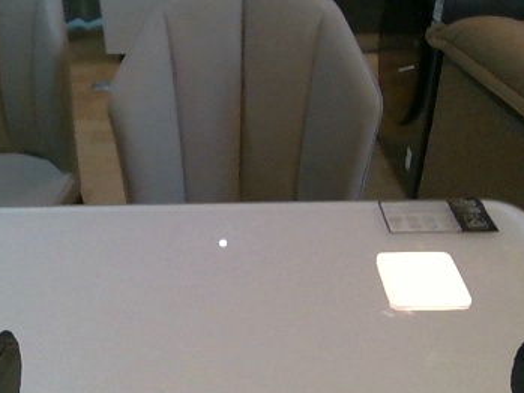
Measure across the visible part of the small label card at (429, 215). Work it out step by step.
True size ~ 13.8 cm
Edge pixels: (383, 215), (488, 215)
Apparent size = 488 - 383 = 105 px
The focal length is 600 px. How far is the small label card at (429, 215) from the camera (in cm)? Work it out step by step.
Depth = focal length * true size / apparent size = 600 * 13.8 / 105 = 78.9 cm
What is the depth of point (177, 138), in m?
1.048
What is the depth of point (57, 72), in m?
1.361
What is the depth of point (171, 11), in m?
0.999
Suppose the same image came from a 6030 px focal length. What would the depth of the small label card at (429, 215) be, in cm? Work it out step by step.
Depth = focal length * true size / apparent size = 6030 * 13.8 / 105 = 792.5 cm
